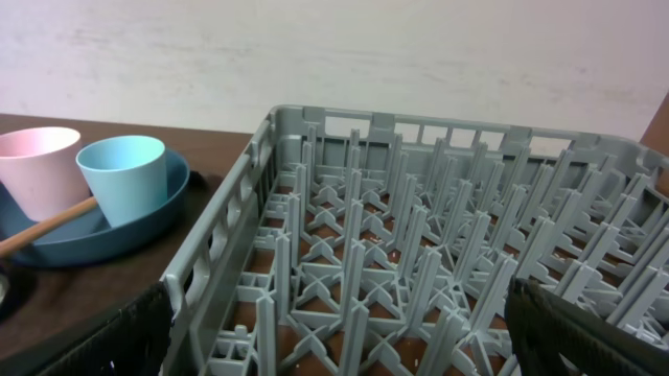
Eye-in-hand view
the surface at (446, 305) or the surface at (665, 195) nearer to camera
Reply in plain English.
=> Between the surface at (446, 305) and the surface at (665, 195), the one that comes first in depth is the surface at (446, 305).
Is the surface at (455, 213) nearer than 26 inches to the camera or not?
=> yes
Which one is closer up, the surface at (490, 308) or the surface at (325, 100)? Reply in plain English.
=> Measured from the camera, the closer of the surface at (490, 308) and the surface at (325, 100) is the surface at (490, 308).
Give me the direct distance from the surface at (350, 83) to the surface at (490, 308). Roughly is fine. Reply in plain English.
=> A straight line from the surface at (350, 83) to the surface at (490, 308) would be 16 inches long.
Please report the distance between the lens and the surface at (362, 299). Roughly is fine. Reply in plain English.
=> The surface at (362, 299) is at a depth of 11 inches.
What's the depth of the surface at (350, 83) in this frame? Roughly is fine. Reply in plain English.
=> The range from the camera to the surface at (350, 83) is 22 inches.
